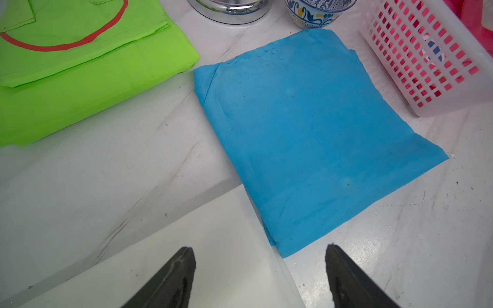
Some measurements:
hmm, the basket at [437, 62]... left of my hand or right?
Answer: Right
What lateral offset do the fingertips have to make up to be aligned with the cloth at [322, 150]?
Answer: Right 3.3 in
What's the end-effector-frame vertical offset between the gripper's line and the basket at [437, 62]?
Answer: Up 3.4 in
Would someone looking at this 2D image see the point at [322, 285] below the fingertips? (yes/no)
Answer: Yes
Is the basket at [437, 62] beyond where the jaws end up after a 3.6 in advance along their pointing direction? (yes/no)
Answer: Yes
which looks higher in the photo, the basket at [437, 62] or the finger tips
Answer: The basket at [437, 62]
